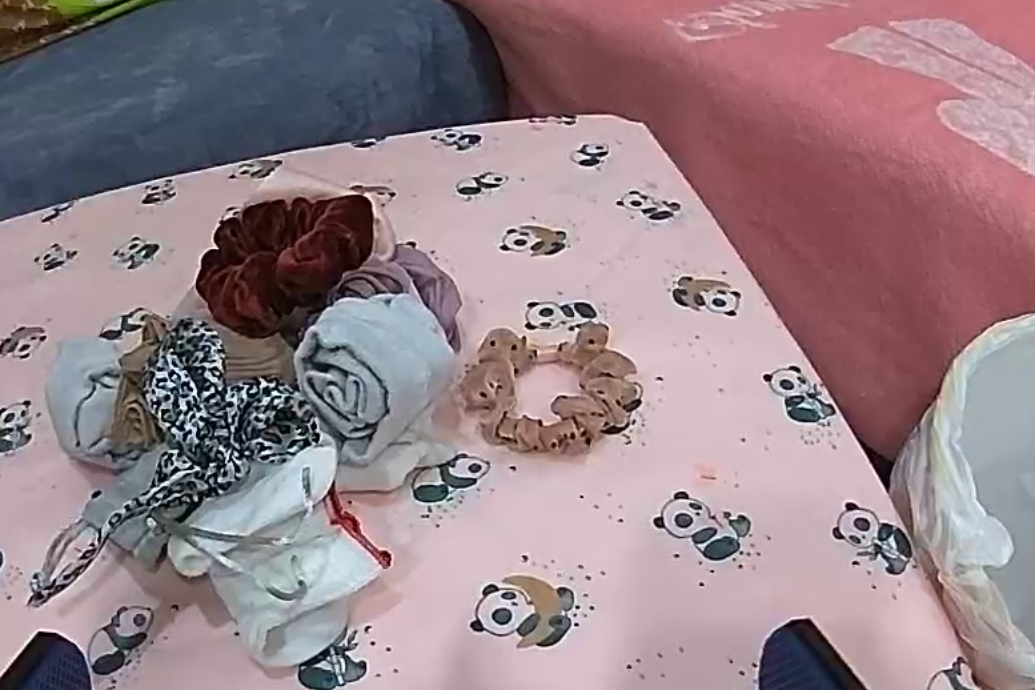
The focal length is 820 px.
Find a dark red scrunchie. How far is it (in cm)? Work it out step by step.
Pixel: (271, 267)
Endpoints: (207, 306), (368, 198)
Size in pixels = sqrt((368 - 207)**2 + (306 - 198)**2) = 194 px
Actual size ~ 8.3 cm
Distance = focal length * actual size / size in pixels = 820 * 8.3 / 194 = 35.1 cm
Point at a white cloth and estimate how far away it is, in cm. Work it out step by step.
Pixel: (271, 549)
Endpoints: (240, 485), (335, 643)
Size in pixels = sqrt((335 - 240)**2 + (643 - 485)**2) = 184 px
Actual size ~ 6.5 cm
Distance = focal length * actual size / size in pixels = 820 * 6.5 / 184 = 29.0 cm
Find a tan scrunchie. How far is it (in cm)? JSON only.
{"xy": [604, 398], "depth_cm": 33.3}
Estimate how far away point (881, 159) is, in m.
0.436
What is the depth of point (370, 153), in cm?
54.2
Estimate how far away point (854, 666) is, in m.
0.246
